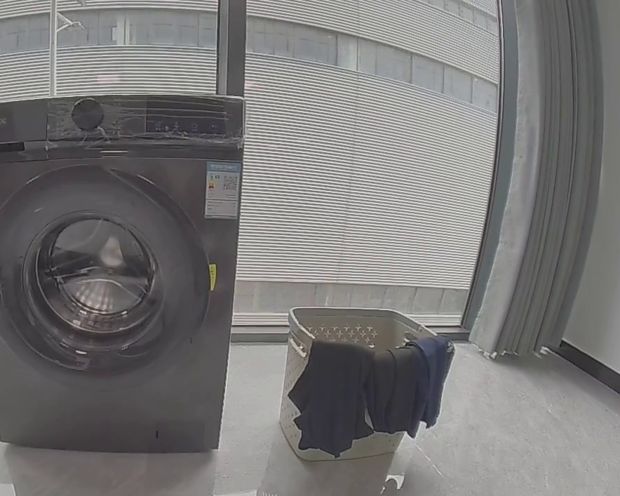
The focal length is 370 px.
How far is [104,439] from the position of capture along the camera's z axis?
704 millimetres

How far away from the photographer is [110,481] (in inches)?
24.88

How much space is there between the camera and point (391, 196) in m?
1.833

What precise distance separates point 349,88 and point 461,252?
104.0 cm

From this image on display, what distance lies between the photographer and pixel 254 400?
1130 mm

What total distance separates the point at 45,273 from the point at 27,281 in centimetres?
4.5

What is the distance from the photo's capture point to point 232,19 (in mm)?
1265

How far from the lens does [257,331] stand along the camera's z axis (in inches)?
63.54

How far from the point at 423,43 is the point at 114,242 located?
69.01 inches

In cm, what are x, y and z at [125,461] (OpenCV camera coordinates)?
(-42.5, 52.4, 71.2)

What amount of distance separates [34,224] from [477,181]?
207.3cm

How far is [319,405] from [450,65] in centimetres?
179.1

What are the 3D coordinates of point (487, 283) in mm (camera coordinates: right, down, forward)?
(938, 148, 1961)

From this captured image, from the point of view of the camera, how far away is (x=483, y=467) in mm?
997

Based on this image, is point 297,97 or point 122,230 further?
point 297,97

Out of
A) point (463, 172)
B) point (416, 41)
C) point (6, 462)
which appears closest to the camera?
point (6, 462)

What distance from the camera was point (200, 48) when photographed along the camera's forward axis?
4.397ft

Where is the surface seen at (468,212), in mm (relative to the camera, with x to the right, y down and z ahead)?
(860, -205, 2062)

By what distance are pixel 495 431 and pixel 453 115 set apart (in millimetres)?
1440

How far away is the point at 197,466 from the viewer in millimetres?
765

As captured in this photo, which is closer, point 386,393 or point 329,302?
point 386,393

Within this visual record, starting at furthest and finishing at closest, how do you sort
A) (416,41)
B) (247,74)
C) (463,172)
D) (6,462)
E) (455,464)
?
(463,172), (416,41), (247,74), (455,464), (6,462)
